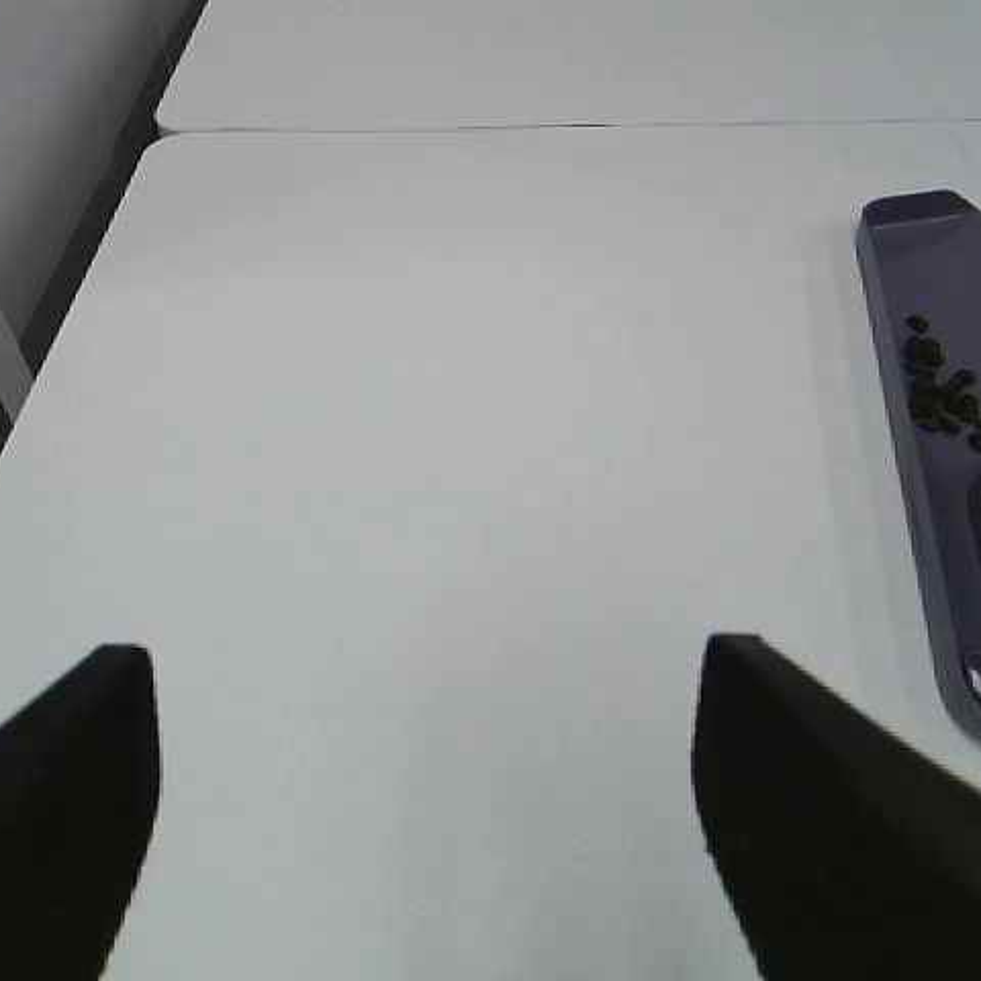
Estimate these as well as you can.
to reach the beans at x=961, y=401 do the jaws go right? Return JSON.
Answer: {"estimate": true}
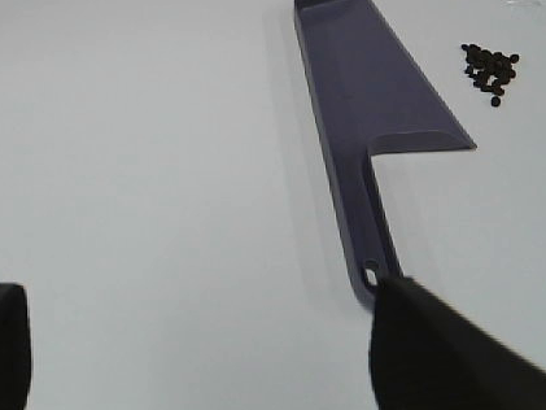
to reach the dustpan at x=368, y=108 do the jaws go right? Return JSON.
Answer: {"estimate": true}
